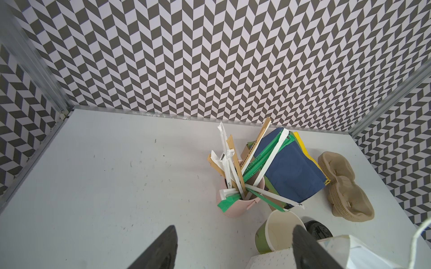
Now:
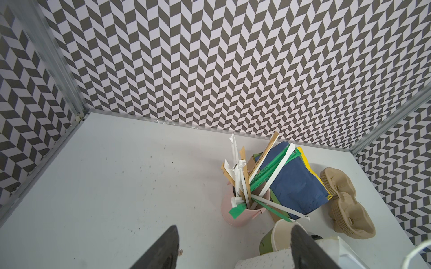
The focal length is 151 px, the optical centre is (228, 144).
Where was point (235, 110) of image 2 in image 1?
[227, 98]
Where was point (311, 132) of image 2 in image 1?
[308, 116]
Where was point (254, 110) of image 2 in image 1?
[248, 97]
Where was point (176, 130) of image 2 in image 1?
[167, 122]
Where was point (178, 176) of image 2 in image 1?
[171, 170]
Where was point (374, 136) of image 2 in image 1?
[374, 116]
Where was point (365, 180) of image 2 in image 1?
[365, 162]
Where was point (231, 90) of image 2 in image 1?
[221, 76]
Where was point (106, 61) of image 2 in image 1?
[83, 52]
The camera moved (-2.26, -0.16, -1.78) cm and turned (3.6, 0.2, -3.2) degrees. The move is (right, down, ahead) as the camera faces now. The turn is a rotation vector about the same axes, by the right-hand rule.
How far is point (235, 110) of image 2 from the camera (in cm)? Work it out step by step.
Same point in image 1: (227, 98)
Lens distortion: small
With the camera's turn undone = (227, 98) rotated by (-3.6, -0.2, 3.2) degrees = (229, 108)
Disparity in x = 229 - 235 = -6 px, too small to triangulate
Estimated depth ~ 56.1 cm
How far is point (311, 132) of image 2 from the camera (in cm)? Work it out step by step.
Same point in image 1: (308, 116)
Lens distortion: small
With the camera's turn undone = (308, 116) rotated by (-3.6, -0.2, 3.2) degrees = (308, 130)
Disparity in x = 308 - 311 = -3 px, too small to triangulate
Estimated depth ~ 67.9 cm
